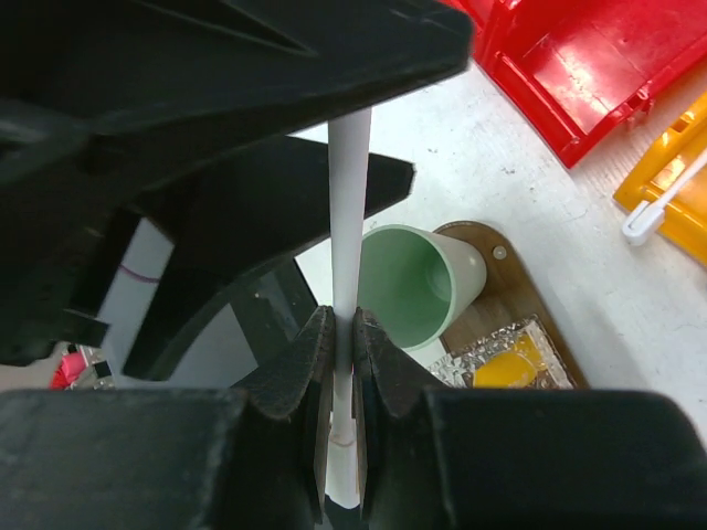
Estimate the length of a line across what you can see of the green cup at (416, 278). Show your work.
True span ≈ 8.2 cm
Edges: (369, 233), (456, 317)
Span in pixels = √((456 - 369)² + (317 - 233)²) = 121 px
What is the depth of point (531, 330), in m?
0.307
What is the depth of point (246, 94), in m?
0.080
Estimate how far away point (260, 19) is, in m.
0.084
